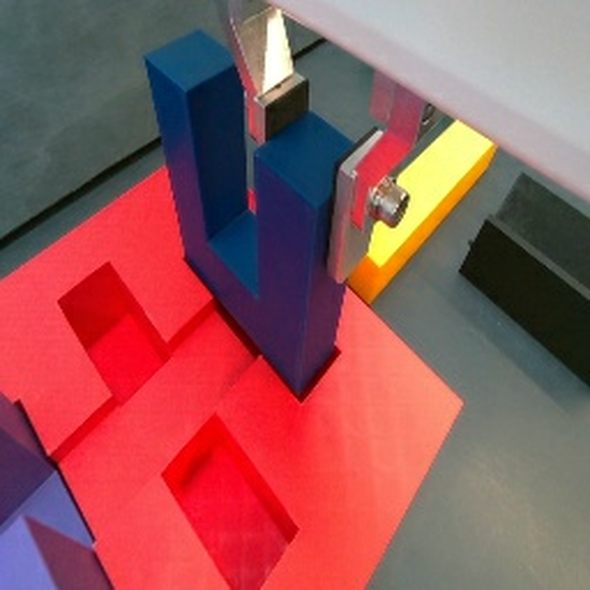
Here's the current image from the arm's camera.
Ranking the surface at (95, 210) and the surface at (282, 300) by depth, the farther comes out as the surface at (95, 210).
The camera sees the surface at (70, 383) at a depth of 0.188m.
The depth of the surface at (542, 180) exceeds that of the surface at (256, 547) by 0.170m.
